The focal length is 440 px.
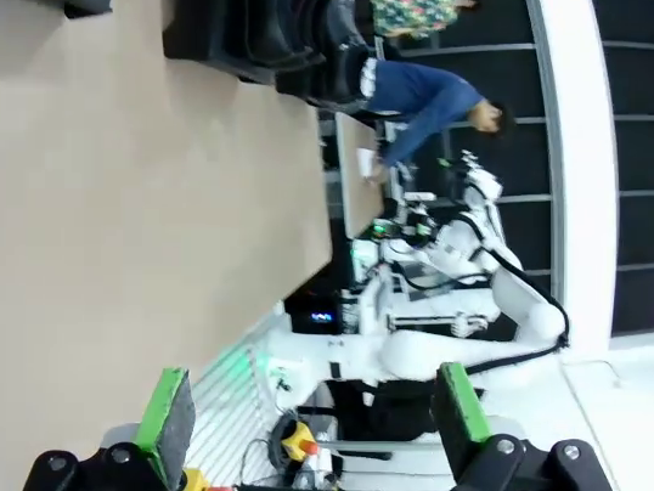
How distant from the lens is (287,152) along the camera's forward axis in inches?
35.81

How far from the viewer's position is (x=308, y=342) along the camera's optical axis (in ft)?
3.398

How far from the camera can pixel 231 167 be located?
0.654 metres

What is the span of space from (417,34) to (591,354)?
145.38 inches

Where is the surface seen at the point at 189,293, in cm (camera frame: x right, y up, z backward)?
(-16.8, -5.8, -51.7)

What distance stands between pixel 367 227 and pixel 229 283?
183.7 centimetres

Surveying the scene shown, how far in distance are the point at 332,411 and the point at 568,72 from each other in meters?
3.720

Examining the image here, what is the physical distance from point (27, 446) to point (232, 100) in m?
0.566

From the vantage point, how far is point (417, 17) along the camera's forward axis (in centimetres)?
267.1

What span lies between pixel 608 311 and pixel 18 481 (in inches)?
194.85

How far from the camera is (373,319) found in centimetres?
229.5

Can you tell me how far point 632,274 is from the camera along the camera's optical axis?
12.811 feet

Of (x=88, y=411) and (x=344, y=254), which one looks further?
(x=344, y=254)

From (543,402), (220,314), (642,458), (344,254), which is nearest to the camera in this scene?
(220,314)

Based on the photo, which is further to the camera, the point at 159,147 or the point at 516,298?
the point at 516,298

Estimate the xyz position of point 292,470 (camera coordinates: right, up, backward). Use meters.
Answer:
(-0.092, -0.614, -1.093)

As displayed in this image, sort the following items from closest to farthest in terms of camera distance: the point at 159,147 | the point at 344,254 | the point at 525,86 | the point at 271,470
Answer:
the point at 159,147 → the point at 271,470 → the point at 344,254 → the point at 525,86

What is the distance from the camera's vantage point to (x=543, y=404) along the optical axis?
3.499m

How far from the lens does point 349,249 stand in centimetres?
197.5

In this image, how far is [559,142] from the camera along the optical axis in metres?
3.883

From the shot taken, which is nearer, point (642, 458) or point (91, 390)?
point (91, 390)

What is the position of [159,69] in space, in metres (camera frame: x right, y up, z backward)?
(-0.198, 0.211, -0.473)

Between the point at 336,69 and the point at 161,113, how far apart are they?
477mm
